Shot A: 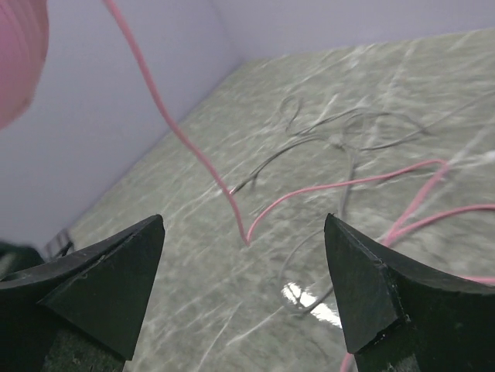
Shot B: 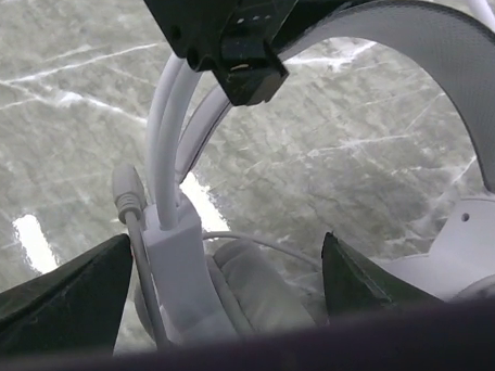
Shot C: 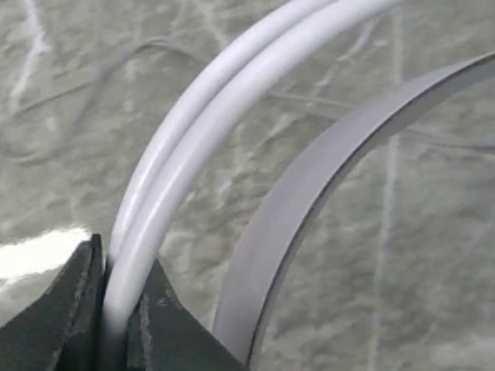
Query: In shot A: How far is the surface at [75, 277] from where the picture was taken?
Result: 7.8cm
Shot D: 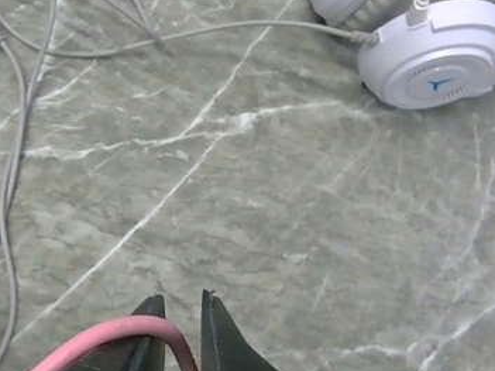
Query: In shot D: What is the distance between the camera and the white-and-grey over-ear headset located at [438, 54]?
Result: 37.5cm
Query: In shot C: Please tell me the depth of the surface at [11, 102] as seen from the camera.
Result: 42.9cm
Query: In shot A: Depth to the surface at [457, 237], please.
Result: 28.8cm
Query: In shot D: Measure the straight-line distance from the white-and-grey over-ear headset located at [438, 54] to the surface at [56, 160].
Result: 25.3cm
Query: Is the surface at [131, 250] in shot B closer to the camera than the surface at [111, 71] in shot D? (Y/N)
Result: Y
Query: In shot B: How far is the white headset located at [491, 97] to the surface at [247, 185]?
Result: 14.6cm
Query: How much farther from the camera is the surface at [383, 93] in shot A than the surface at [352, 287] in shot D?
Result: 9.8cm
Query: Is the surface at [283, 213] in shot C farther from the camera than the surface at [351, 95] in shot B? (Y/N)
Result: N
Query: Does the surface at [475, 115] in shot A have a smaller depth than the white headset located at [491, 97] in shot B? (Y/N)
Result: N
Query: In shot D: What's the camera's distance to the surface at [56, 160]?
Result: 34.9cm
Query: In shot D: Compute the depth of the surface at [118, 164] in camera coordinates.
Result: 36.3cm
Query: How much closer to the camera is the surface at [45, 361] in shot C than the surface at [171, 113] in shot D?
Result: 31.0cm
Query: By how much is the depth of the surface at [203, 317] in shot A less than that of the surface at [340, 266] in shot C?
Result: 7.4cm
